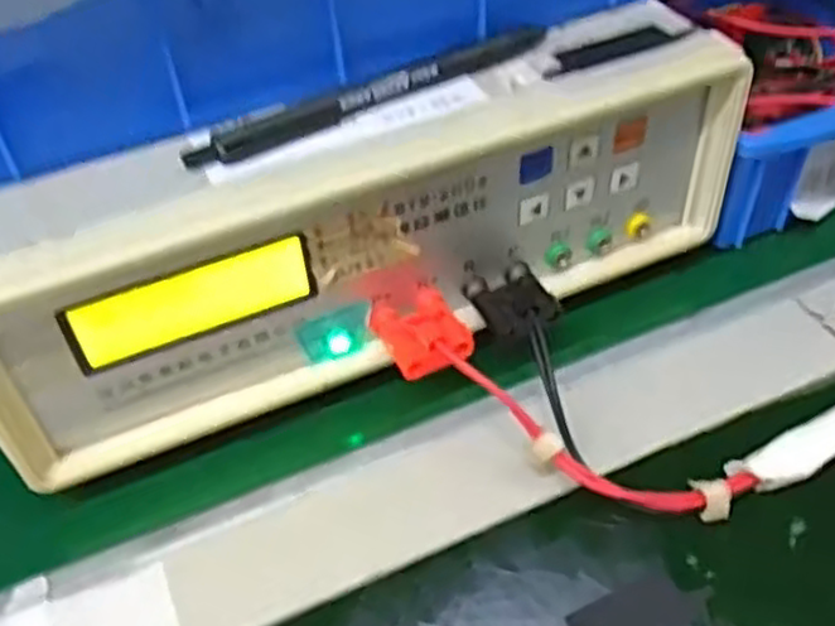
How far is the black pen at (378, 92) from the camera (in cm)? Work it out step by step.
Opposite edges: (181, 158), (536, 44)
True size across the line of sight ~ 12.7 cm
Apparent size = sqrt((536 - 181)**2 + (158 - 44)**2) = 373 px
Focal length ~ 890 px
Distance from the camera = focal length * true size / apparent size = 890 * 12.7 / 373 = 30.3 cm
